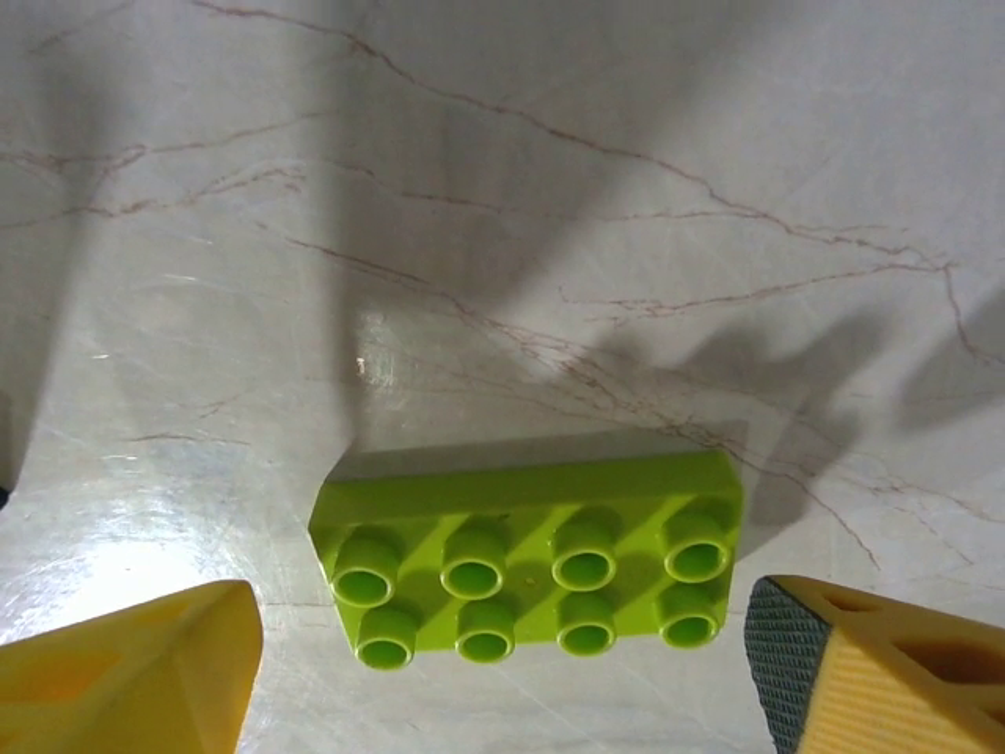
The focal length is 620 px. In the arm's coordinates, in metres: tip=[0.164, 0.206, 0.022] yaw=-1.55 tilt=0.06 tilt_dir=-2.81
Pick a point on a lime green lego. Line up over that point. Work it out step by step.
Lime green lego: at (581, 556)
Spot straight below the gripper: (504, 601)
Offset right in the image ~ 0.012 m
Offset up in the image ~ 0.009 m
Image right, in the arm's axes = (cos(yaw), sin(yaw)) = (cos(-1.55), sin(-1.55)) = (0.021, -1.000)
Image up, in the arm's axes = (-sin(yaw), cos(yaw)) = (1.000, 0.021)
Move = offset right * image right + offset up * image up = 0.012 * (0.021, -1.000) + 0.009 * (1.000, 0.021) = (0.009, -0.012) m
New position = tip + move = (0.164, 0.206) + (0.009, -0.012) = (0.173, 0.194) m
Distance to move = sqrt(0.009**2 + (-0.012)**2) = 0.015 m
Already lined up (within 0.02 m)? 0.015 < 0.02, so yes
